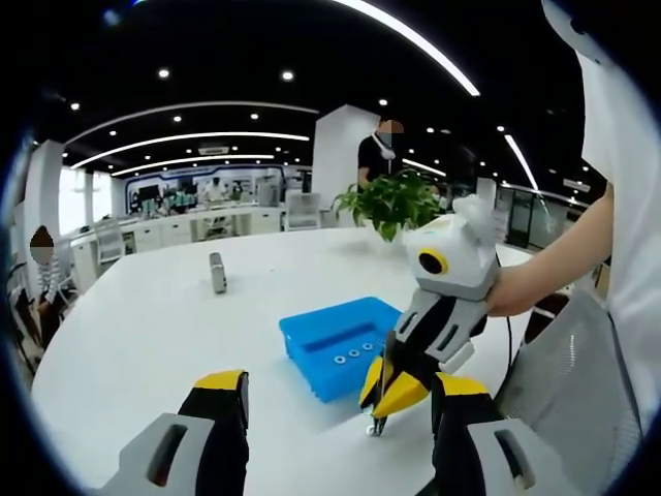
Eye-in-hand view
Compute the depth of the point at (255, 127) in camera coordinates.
~382.2 centimetres
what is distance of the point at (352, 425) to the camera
~18.5 centimetres
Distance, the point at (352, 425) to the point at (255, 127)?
~530.4 centimetres
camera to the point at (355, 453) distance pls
~15.3 centimetres
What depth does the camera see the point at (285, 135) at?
~417.1 centimetres
